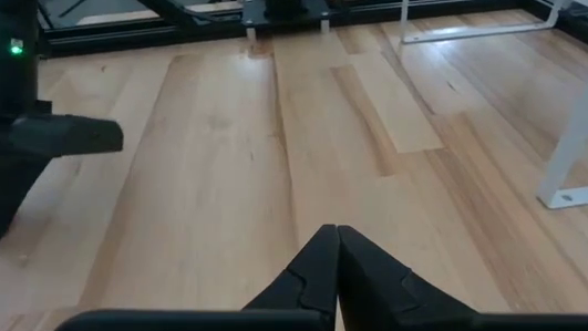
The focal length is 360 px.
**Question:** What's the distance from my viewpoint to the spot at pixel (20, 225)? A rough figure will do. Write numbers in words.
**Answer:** Twenty-eight centimetres.

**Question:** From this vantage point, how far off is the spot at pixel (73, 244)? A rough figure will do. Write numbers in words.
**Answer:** Twenty-six centimetres.

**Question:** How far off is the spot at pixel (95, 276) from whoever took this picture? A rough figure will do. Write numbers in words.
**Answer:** Twenty-three centimetres.

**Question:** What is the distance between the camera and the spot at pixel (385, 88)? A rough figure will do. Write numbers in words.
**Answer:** Thirty-nine centimetres.

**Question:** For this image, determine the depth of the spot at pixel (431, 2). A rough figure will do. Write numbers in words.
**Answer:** Fifty-four centimetres.

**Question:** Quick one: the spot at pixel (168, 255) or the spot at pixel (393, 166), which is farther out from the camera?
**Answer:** The spot at pixel (393, 166).

